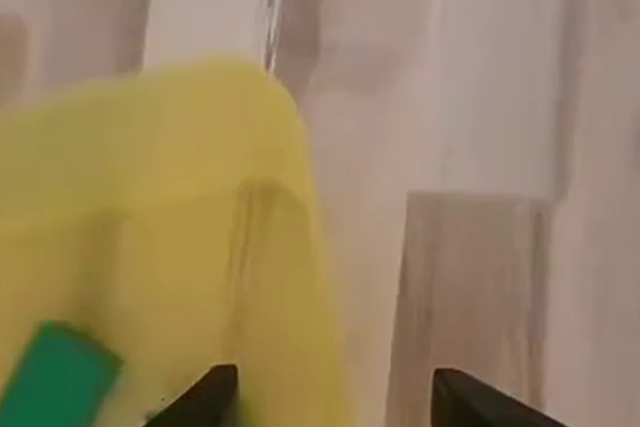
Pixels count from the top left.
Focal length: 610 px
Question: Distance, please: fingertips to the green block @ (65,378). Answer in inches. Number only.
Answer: 4.3

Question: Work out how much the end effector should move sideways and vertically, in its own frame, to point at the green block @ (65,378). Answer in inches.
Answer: 3.2 left, 1.4 down

